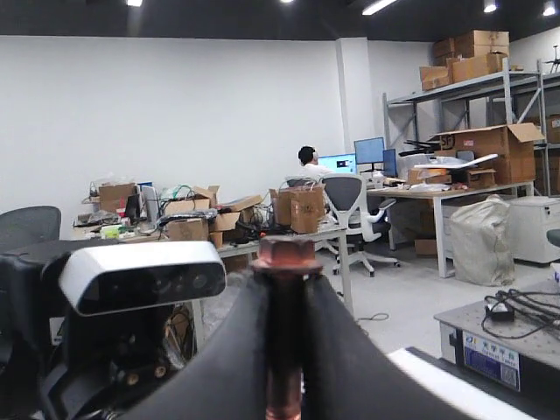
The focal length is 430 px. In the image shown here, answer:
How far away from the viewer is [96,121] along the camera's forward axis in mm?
3865

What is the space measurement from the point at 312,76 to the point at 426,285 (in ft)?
8.815

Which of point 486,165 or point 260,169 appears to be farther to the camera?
point 260,169

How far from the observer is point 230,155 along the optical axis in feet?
14.466

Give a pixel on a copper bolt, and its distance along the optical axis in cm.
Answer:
(283, 351), 10.7 cm

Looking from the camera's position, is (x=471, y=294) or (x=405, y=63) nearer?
(x=471, y=294)

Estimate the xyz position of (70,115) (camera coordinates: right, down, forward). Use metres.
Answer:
(-1.886, -0.647, 3.776)

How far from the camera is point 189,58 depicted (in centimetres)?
426.4

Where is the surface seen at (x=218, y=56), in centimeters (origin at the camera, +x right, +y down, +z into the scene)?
(-68.3, -136.9, 439.5)

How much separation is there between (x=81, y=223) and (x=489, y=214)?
3.242 m

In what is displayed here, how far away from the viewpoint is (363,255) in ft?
12.846

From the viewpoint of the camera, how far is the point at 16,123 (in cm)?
359.4

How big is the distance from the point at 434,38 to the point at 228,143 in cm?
313.7

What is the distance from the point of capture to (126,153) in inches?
155.96

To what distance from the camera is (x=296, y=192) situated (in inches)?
100.43

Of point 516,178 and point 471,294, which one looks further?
point 516,178

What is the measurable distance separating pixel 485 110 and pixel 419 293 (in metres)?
3.259

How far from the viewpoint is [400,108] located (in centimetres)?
539.1
